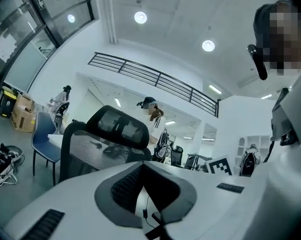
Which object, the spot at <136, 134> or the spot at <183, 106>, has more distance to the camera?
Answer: The spot at <183, 106>.
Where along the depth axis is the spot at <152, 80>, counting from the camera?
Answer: ~9.8 feet.
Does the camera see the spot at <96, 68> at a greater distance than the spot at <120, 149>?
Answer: Yep.
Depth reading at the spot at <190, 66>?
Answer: ~11.7 feet.
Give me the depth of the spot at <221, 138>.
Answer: ~9.0 feet.
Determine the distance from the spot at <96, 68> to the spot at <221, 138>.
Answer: ~18.2 feet.
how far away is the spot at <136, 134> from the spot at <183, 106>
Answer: ~9.3 feet.
